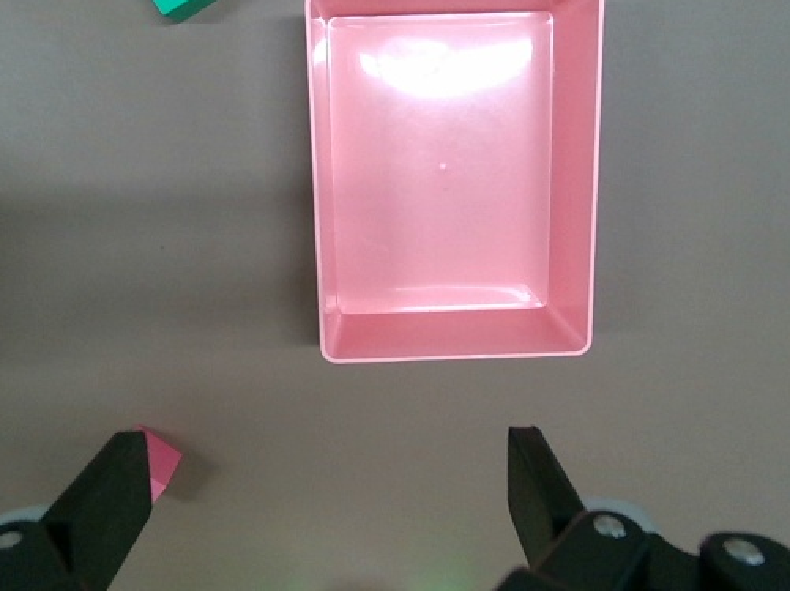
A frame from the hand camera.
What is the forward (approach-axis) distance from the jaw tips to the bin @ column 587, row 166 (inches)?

14.6 inches

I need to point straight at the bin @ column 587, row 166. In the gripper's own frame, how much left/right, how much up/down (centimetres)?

right: 20.3 centimetres, up: 6.0 centimetres

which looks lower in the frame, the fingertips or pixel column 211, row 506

pixel column 211, row 506

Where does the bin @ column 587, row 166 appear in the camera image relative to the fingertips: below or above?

above

